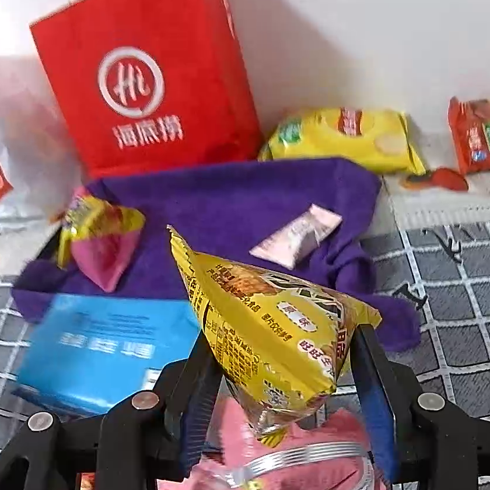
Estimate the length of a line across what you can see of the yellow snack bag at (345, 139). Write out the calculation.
Actual span ≈ 16.4 cm
Edges: (270, 137), (410, 142)
Span in pixels = √((410 - 270)² + (142 - 137)²) = 140 px
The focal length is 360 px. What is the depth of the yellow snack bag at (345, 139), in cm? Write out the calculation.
Distance = focal length × actual span / span in pixels = 360 × 16.4 / 140 = 42.2 cm
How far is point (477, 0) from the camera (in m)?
0.333
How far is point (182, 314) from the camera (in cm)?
21.3
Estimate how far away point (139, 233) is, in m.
0.367
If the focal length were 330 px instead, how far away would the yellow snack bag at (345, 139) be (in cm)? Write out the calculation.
Distance = focal length × actual span / span in pixels = 330 × 16.4 / 140 = 38.7 cm
